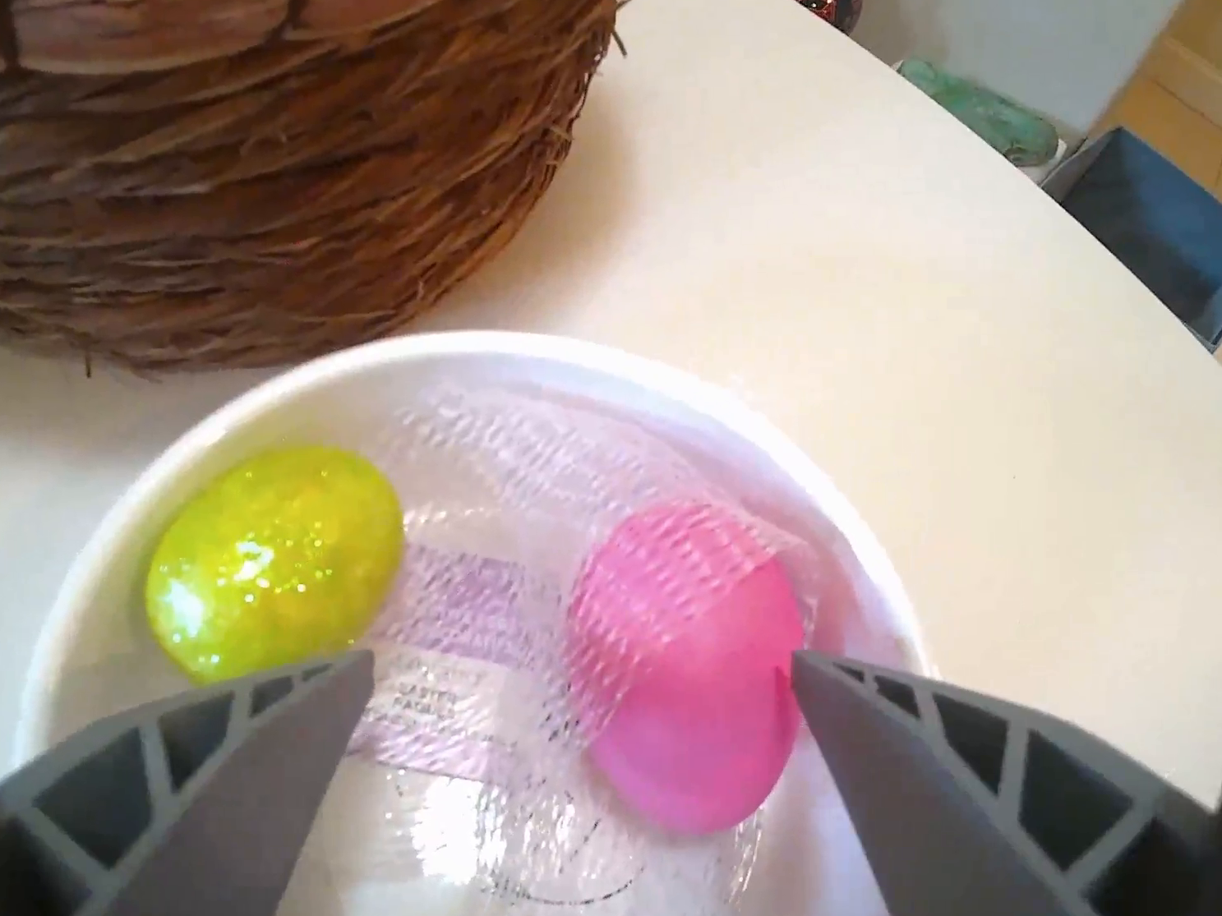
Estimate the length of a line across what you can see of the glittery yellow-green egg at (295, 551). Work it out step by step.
True size ≈ 4.1 cm
Edges: (143, 588), (404, 526)
Apparent size = √((404 − 143)² + (588 − 526)²) = 268 px
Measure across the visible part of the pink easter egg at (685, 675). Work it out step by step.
True size ≈ 5.6 cm
Edges: (685, 499), (685, 835)
Apparent size = 835 − 499 = 336 px
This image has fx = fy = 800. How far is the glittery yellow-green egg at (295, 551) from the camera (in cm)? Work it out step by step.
Distance = focal length × true size ÷ apparent size = 800 × 4.1 ÷ 268 = 12.2 cm
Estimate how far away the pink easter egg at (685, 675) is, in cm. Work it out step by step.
Distance = focal length × true size ÷ apparent size = 800 × 5.6 ÷ 336 = 13.3 cm
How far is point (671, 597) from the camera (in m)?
0.126
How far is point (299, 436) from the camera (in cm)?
13.8
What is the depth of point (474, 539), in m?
0.164
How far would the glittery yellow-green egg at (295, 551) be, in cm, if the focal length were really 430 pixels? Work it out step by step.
Distance = focal length × true size ÷ apparent size = 430 × 4.1 ÷ 268 = 6.6 cm
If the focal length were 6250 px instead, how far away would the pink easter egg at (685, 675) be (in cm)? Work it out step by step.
Distance = focal length × true size ÷ apparent size = 6250 × 5.6 ÷ 336 = 104.2 cm
